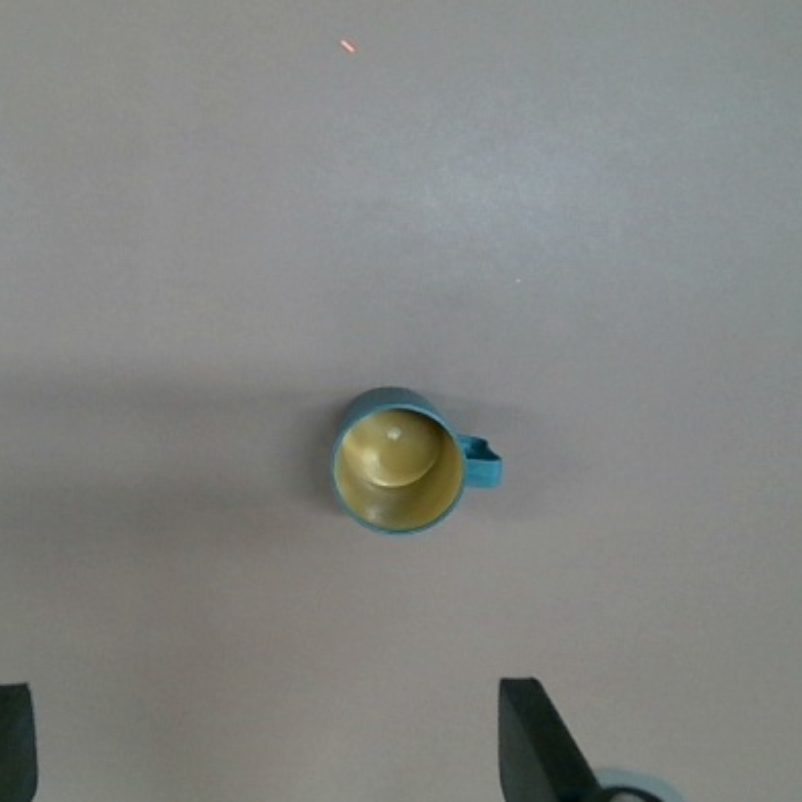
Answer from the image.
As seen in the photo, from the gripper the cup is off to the right.
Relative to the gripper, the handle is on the right.
